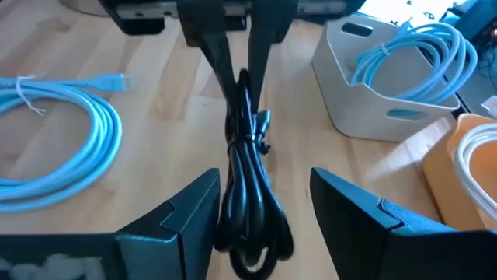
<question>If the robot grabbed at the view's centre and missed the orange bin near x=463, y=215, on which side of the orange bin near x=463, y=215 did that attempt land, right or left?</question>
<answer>left</answer>
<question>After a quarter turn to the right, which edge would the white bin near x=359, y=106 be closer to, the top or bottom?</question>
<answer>bottom</answer>
